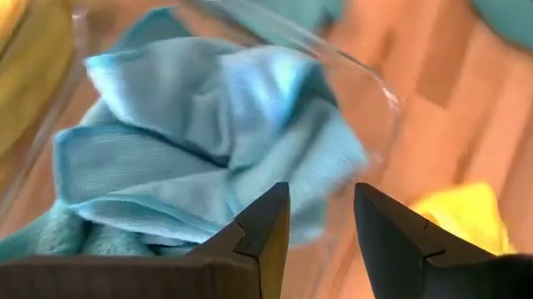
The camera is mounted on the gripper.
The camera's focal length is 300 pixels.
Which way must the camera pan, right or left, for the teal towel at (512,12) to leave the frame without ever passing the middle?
Left.

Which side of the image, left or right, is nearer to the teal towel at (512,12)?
Right.

